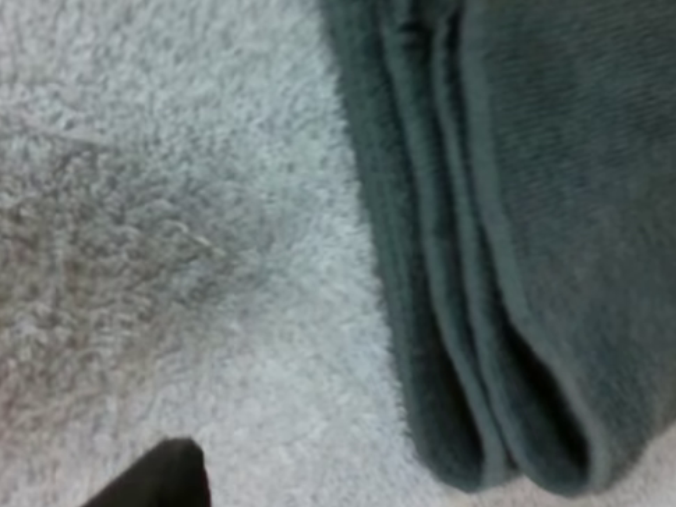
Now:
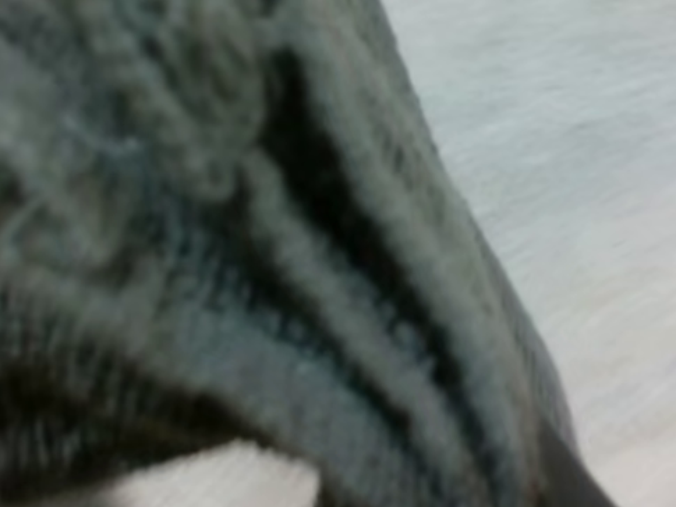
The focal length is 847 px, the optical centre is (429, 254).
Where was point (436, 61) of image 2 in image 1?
out of view
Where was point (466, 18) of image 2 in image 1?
out of view
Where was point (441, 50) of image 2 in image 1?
out of view
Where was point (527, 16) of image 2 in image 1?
out of view
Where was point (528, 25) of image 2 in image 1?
out of view
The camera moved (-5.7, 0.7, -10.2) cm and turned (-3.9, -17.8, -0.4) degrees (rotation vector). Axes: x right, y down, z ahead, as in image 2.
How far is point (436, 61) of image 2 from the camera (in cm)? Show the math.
In image 1: out of view, so can't triangulate
Estimated depth ≈ 23.3 cm
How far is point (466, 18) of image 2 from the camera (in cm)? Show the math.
In image 1: out of view, so can't triangulate
Estimated depth ≈ 23.5 cm
